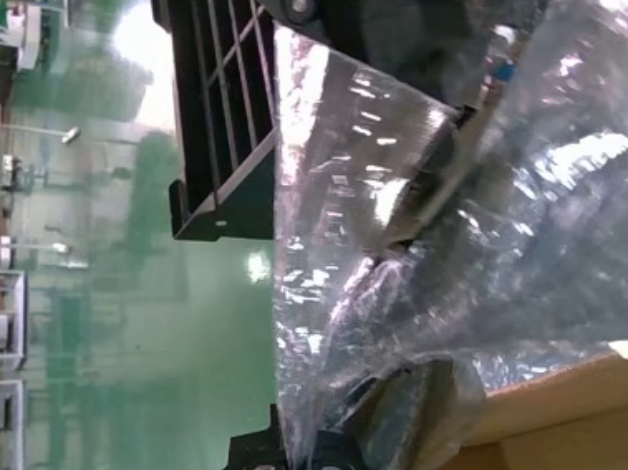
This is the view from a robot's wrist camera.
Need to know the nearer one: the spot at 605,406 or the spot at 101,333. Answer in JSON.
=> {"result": "spot at 605,406"}
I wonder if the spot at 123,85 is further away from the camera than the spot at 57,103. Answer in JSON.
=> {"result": false}
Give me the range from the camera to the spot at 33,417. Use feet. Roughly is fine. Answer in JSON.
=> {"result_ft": 20}
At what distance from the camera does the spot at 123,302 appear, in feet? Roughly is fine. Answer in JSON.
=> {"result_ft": 13}
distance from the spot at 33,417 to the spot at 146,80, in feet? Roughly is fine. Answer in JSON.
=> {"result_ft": 12}
